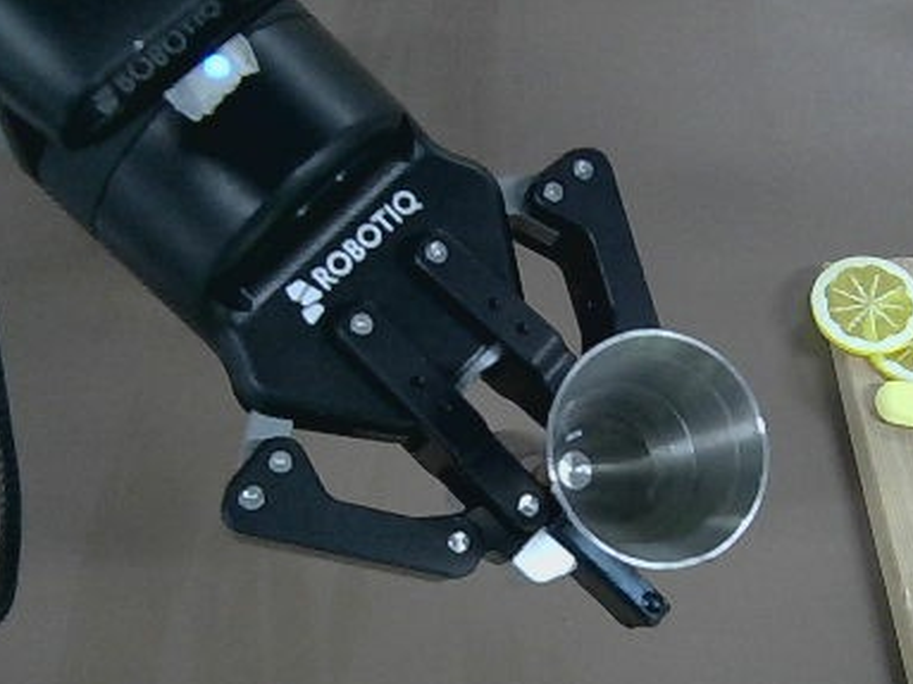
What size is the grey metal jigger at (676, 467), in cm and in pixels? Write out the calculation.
Physical size ~ 4.9 cm
Edge pixels: (575, 366), (741, 533)
Size in the image = sqrt((741 - 575)**2 + (533 - 366)**2) = 235 px
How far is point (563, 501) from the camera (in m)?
0.25
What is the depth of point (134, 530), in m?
0.51
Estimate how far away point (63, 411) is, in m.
0.53
